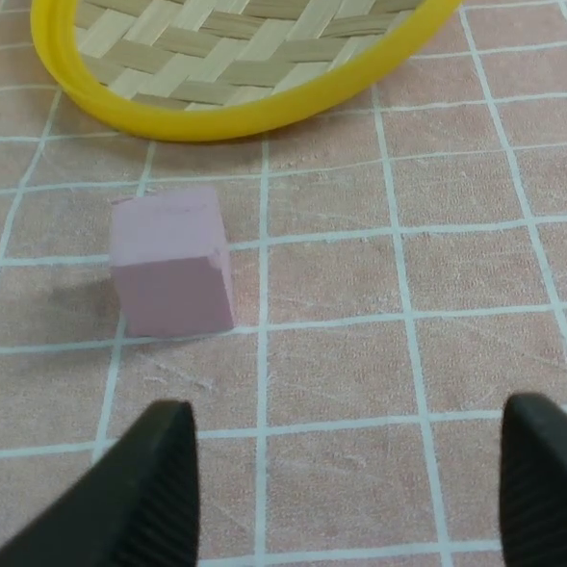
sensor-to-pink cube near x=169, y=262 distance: 27 cm.
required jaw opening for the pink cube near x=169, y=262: 4 cm.
